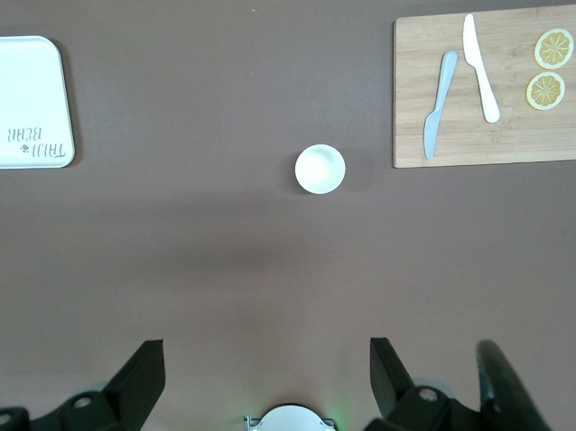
Pixel column 348, row 166 lies at roughly 616 millimeters from the camera.
The range from the camera to pixel column 179, row 18 is 581 millimeters.
The range from the camera to pixel column 194, row 147 is 622 millimeters.
The distance between the lens and pixel column 169, row 78 is 601 millimeters.
